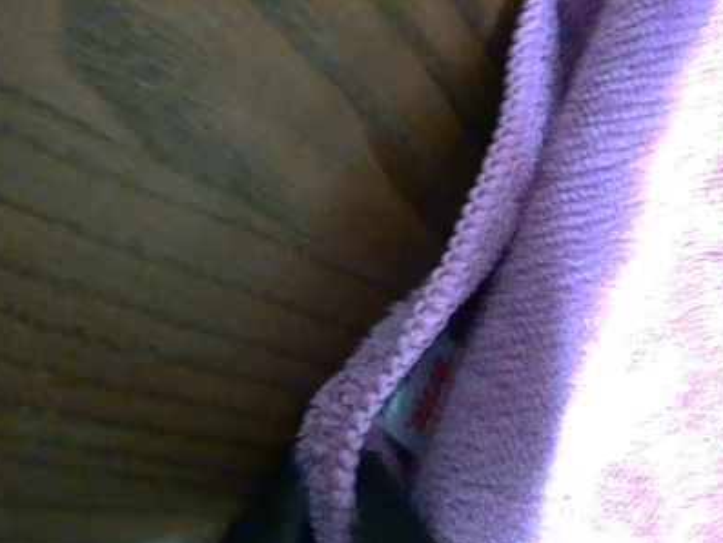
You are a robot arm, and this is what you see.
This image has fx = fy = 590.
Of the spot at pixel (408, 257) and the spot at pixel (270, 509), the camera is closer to the spot at pixel (270, 509).
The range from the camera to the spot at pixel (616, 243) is 9 centimetres.
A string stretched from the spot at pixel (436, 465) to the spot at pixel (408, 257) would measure 3 centimetres.
